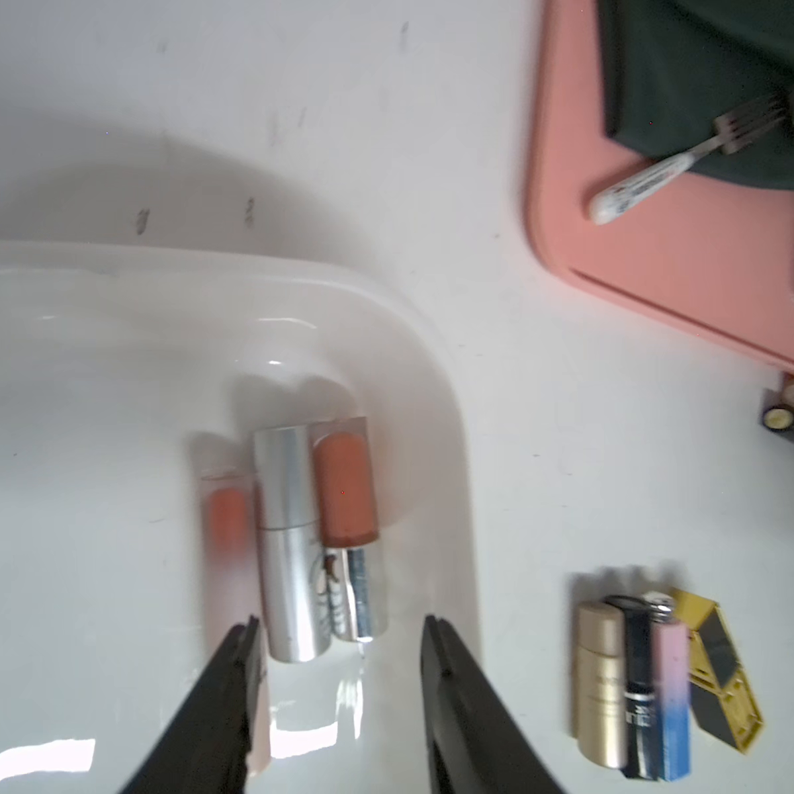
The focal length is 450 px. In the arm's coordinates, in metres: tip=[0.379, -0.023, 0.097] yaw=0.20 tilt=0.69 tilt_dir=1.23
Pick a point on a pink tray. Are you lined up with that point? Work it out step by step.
Pink tray: pixel (696, 257)
Where the gripper would land if lowered straight down: (272, 566)
Error right in the picture ~ 0.266 m
Error up in the picture ~ 0.143 m
Picture right, in the arm's axes = (cos(yaw), sin(yaw)) = (cos(0.20), sin(0.20)) = (0.980, 0.199)
Picture up, in the arm's axes = (-sin(yaw), cos(yaw)) = (-0.199, 0.980)
Move = error right * picture right + error up * picture up = 0.266 * (0.980, 0.199) + 0.143 * (-0.199, 0.980) = (0.232, 0.193) m
Goal = tip + move = (0.379, -0.023) + (0.232, 0.193) = (0.611, 0.170) m
Distance to move = sqrt(0.232**2 + 0.193**2) = 0.302 m
Lined up (within 0.02 m)? 0.302 >= 0.02, so no
